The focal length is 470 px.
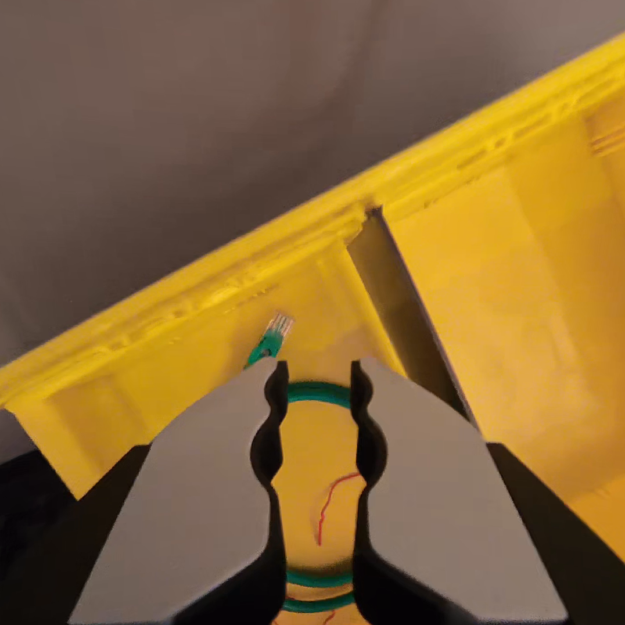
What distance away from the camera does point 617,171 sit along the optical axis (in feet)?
0.79

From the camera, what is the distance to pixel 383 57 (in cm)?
23.7

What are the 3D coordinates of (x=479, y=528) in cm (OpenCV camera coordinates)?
(2.8, 3.6, 7.1)

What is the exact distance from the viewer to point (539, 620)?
56 mm

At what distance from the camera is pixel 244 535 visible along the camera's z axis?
7.1cm

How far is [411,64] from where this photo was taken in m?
0.24

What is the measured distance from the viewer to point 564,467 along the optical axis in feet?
0.81

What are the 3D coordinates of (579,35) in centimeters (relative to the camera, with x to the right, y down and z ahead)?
(12.7, -12.6, 24.4)

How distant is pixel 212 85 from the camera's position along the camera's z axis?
0.23m

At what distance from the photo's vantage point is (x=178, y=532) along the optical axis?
7.2 cm

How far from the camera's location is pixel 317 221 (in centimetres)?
14.2
